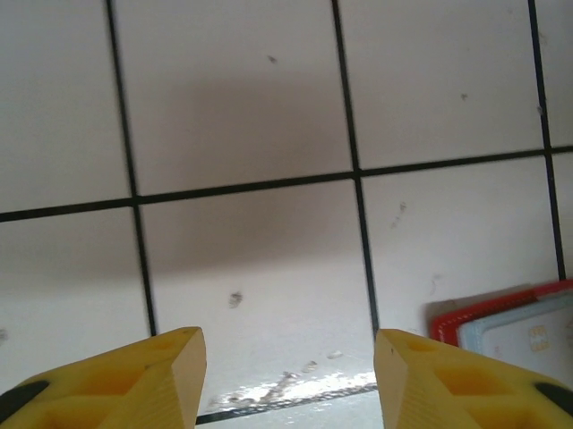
lateral correction for the card at (537, 335): right
the card at (537, 335) offset from fingertips along pointing direction (mm): 55
